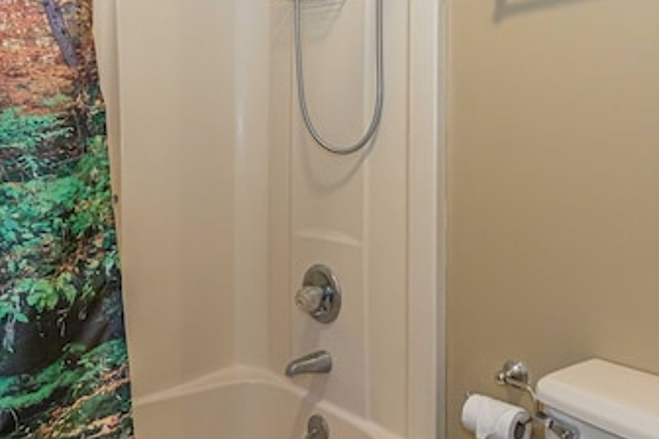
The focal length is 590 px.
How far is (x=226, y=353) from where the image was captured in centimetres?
199

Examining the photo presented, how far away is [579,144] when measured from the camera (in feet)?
3.96

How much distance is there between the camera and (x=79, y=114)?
92 cm

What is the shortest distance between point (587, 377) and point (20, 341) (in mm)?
951

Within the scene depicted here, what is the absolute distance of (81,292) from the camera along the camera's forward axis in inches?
37.2

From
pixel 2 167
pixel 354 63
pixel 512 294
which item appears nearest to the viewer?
pixel 2 167

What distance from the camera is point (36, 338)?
0.89 metres

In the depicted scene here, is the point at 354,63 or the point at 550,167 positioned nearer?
the point at 550,167

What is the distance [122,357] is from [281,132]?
1080mm

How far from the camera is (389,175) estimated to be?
61.2 inches

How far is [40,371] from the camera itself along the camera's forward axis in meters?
0.90

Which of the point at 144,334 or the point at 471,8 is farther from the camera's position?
the point at 144,334

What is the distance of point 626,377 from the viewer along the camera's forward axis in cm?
113

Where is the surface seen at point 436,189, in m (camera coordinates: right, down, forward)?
(0.24, -0.08, 1.45)

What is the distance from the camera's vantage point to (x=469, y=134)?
139 cm

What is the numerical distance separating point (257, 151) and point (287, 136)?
0.14 meters

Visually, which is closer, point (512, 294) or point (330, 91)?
point (512, 294)

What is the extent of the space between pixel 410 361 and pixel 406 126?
1.90 feet

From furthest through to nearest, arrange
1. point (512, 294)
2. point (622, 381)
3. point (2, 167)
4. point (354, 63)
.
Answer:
point (354, 63) → point (512, 294) → point (622, 381) → point (2, 167)

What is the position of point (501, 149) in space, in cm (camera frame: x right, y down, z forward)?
(36, -15, 133)

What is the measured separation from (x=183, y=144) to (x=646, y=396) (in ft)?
4.37

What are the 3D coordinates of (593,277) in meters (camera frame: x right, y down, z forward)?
(0.48, 0.10, 1.21)

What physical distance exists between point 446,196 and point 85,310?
0.87m
